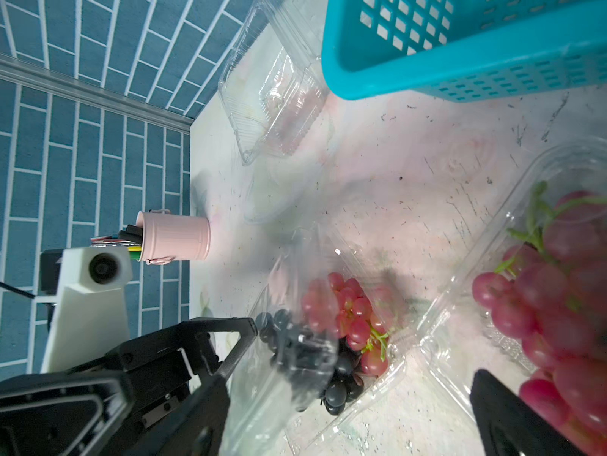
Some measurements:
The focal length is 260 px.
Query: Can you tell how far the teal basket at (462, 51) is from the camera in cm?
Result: I'd estimate 10.2 centimeters.
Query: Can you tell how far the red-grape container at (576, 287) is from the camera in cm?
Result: I'd estimate 10.5 centimeters.
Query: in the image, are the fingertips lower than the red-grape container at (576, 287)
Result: Yes.
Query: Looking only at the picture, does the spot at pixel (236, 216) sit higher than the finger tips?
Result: Yes.
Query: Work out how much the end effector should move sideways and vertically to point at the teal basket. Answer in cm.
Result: 4.7 centimeters right and 10.3 centimeters up, then it's aligned.
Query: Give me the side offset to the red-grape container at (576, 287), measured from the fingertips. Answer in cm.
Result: Best guess: 9.6 centimeters right.
